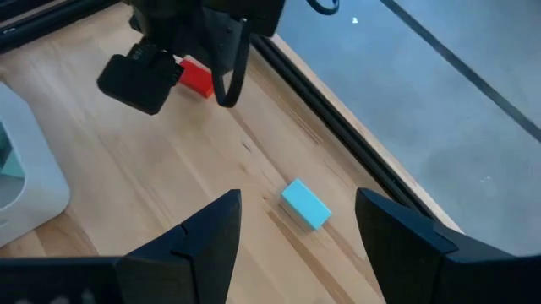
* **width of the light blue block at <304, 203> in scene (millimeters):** 31
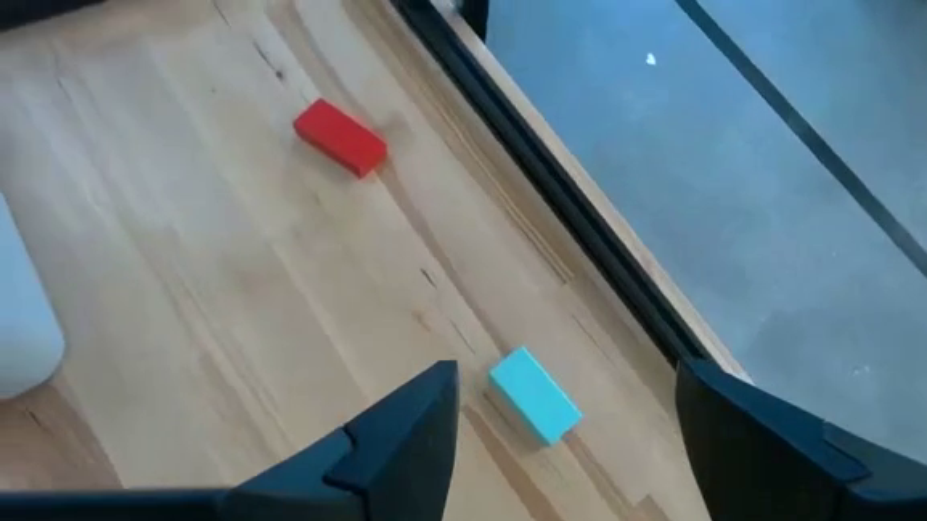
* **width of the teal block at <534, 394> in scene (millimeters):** 31
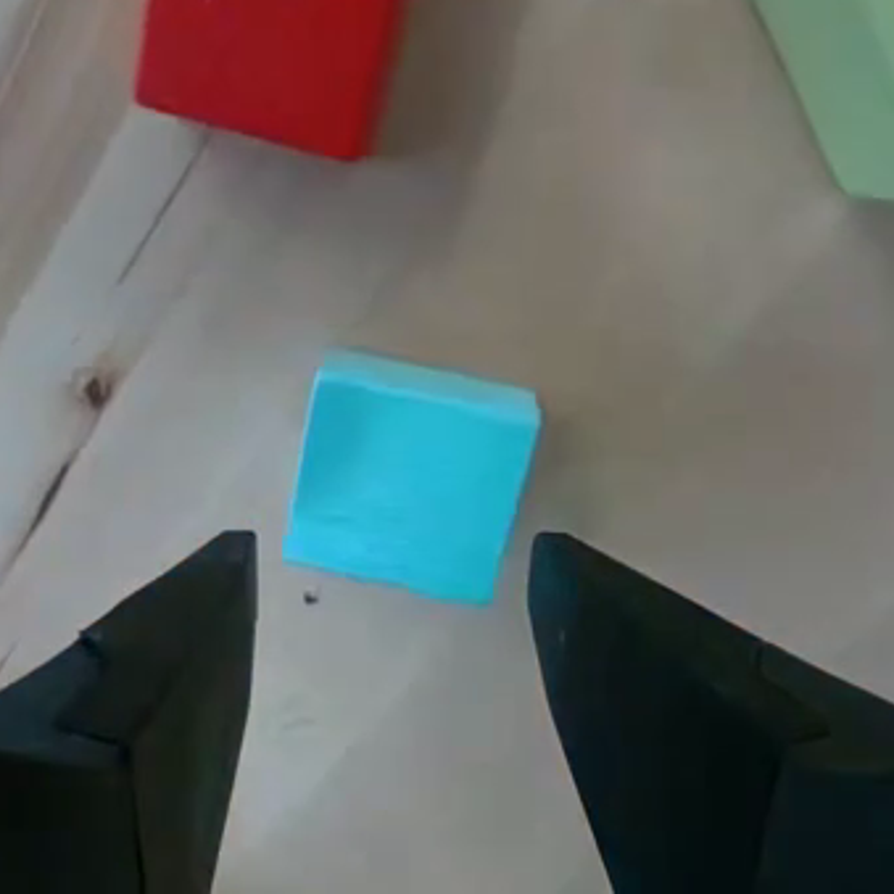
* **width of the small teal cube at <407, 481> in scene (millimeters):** 28
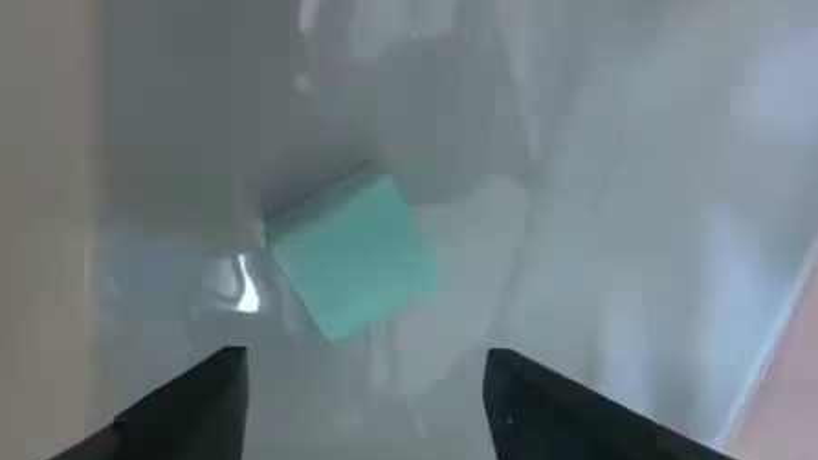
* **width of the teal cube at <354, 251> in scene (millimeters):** 29
